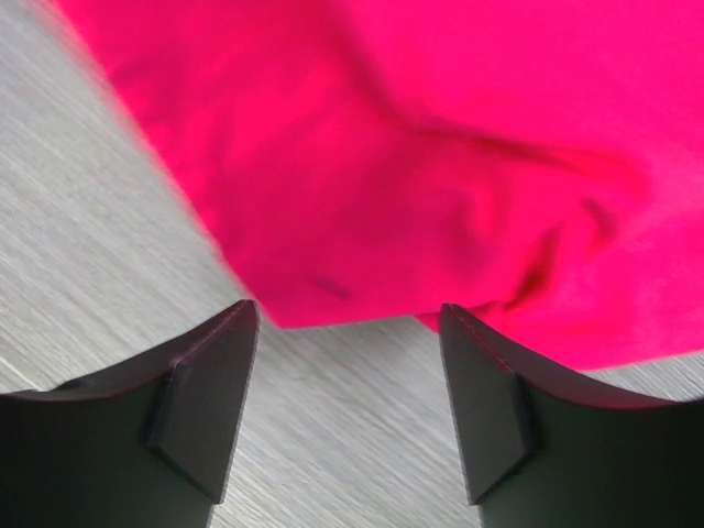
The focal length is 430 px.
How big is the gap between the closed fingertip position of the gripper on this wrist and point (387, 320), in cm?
6.0

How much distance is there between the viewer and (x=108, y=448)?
0.061 metres

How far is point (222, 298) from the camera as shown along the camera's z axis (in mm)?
204

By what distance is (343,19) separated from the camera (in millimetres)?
188

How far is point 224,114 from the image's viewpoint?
19.5 centimetres

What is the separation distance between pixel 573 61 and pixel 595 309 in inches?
4.51

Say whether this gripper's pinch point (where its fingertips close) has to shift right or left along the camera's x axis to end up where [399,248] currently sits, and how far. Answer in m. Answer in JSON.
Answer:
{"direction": "right", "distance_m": 0.024}

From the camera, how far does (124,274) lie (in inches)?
7.95

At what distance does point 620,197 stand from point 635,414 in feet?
0.577

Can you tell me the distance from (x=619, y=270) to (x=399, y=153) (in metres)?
0.116

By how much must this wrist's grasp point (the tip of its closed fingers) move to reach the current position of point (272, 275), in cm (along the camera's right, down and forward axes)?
(-3.5, -1.2, 5.2)

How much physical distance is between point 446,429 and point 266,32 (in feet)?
0.670

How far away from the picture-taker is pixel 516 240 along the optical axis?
0.630 ft

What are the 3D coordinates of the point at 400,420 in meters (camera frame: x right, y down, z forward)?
(0.023, 0.076, 0.208)

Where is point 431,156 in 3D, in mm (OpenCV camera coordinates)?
(35, -48, 194)

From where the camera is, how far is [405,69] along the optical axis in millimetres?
188

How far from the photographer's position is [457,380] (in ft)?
0.411

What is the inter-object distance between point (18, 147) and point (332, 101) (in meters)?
0.148

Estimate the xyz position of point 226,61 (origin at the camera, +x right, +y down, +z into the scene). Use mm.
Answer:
(-58, -92, 195)

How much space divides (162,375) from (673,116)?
23.5cm

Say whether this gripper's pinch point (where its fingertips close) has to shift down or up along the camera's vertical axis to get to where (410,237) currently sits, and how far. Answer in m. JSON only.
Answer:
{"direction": "up", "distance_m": 0.030}

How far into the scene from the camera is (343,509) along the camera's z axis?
0.690 feet
